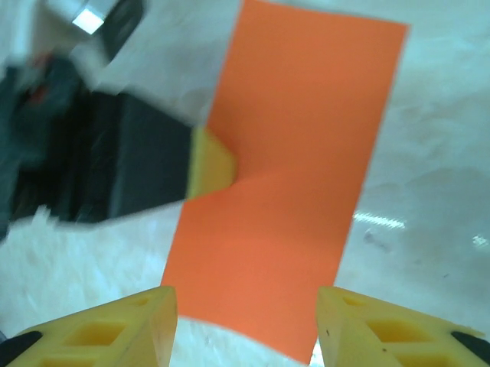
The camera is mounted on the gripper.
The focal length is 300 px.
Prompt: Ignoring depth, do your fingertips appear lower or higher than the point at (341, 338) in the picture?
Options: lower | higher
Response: higher

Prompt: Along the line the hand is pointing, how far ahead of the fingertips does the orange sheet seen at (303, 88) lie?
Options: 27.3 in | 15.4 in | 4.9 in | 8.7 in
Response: 4.9 in

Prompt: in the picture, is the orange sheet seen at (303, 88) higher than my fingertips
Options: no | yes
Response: yes

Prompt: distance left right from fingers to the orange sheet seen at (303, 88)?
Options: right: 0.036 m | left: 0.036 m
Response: right: 0.036 m

